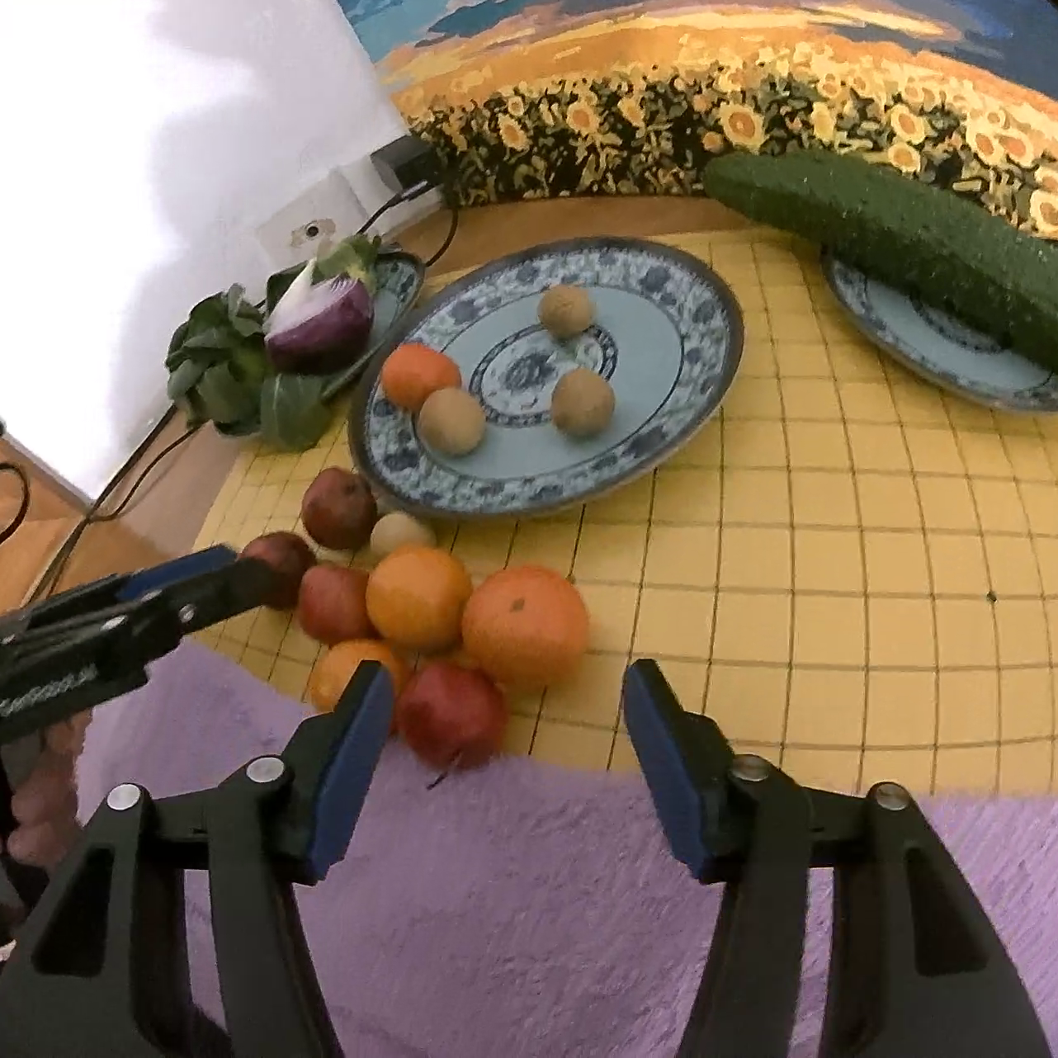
Comparing the purple towel near x=592, y=877 with the blue patterned plate near x=691, y=349, the object at greater depth is the blue patterned plate.
From the image, the width of the large orange near x=526, y=625 is estimated at 35mm.
Looking through the camera, the red apple near x=453, y=712 is about 127mm away.
Between the blue patterned plate near x=691, y=349 and the large orange near x=526, y=625, the distance is 133mm.
The z-distance from the camera to the large orange near x=526, y=625 is 128mm.
